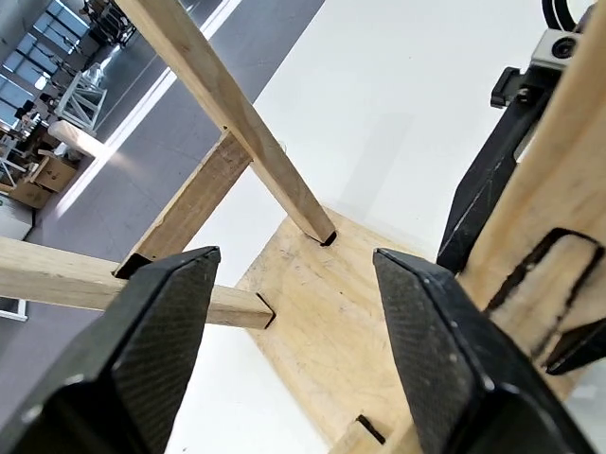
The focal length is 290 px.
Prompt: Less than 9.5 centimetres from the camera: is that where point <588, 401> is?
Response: No.

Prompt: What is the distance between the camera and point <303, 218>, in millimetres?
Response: 235 millimetres.

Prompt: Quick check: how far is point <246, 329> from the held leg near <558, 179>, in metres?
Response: 0.271 metres.

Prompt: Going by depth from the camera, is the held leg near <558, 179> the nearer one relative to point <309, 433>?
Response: Yes.

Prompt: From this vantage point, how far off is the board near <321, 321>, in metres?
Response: 0.245 metres.

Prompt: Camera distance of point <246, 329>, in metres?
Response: 0.286 metres.

